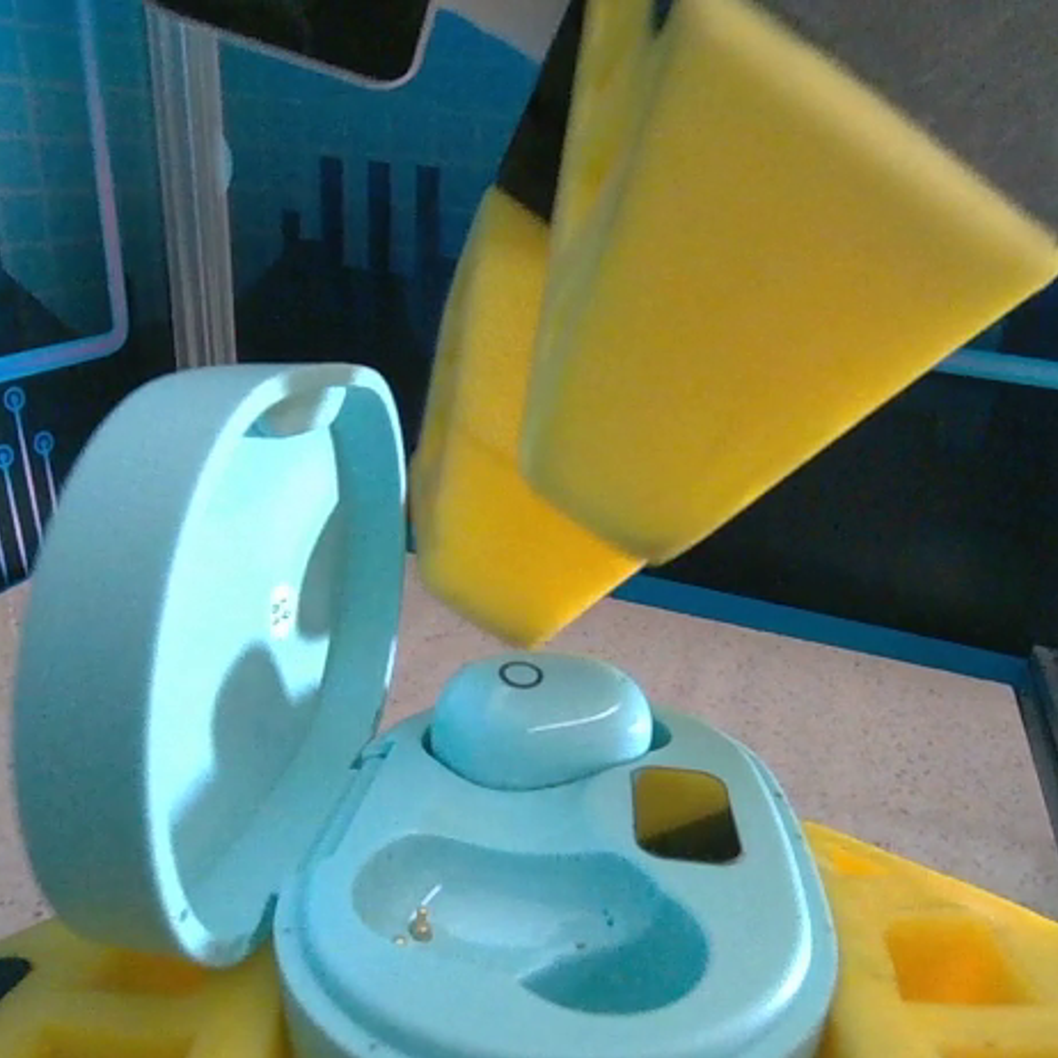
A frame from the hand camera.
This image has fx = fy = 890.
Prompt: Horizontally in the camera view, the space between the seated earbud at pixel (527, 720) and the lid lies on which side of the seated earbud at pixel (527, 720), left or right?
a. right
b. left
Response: b

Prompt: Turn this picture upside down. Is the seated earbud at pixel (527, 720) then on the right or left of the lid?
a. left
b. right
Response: a

